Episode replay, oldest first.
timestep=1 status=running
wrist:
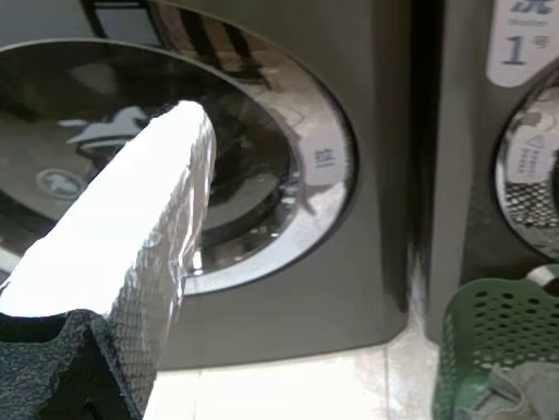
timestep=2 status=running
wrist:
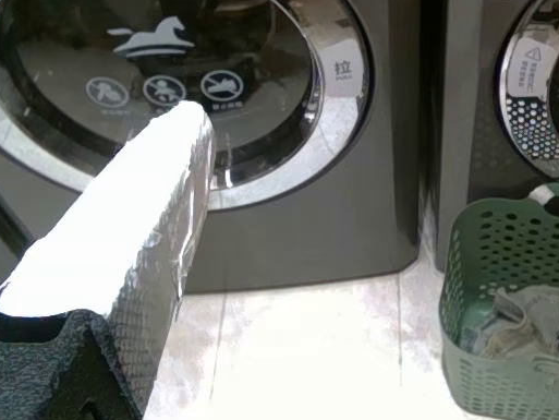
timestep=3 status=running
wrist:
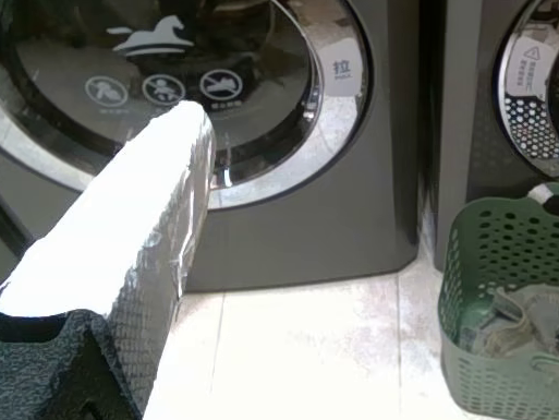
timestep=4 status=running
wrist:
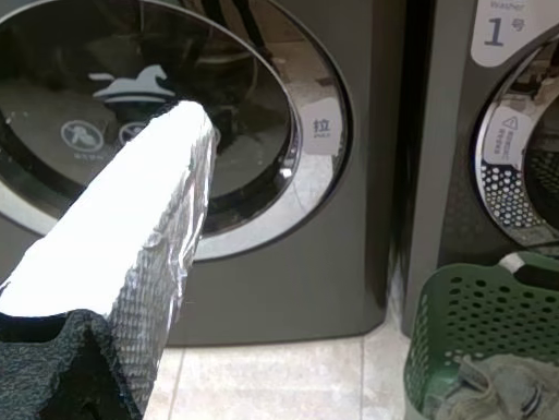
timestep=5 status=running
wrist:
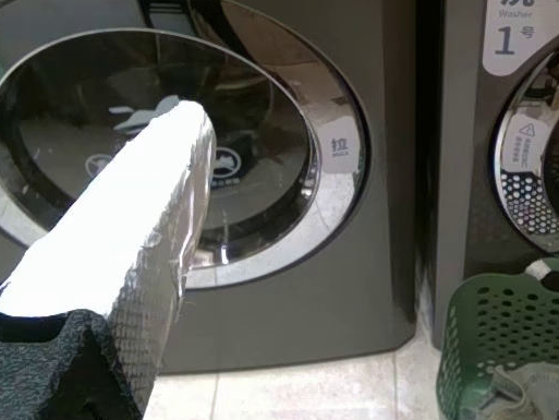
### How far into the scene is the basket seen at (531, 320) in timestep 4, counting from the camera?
115.7 cm

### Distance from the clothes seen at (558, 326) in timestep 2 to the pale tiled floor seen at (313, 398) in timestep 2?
44.7 cm

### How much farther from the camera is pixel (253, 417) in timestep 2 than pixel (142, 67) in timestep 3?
33.8 cm

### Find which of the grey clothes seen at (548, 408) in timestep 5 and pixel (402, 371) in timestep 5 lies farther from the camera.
pixel (402, 371) in timestep 5

